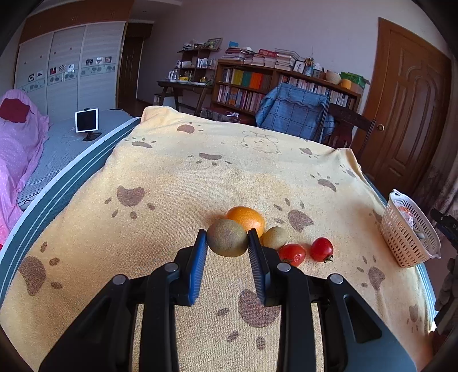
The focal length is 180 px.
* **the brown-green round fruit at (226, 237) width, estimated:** 2.7 cm.
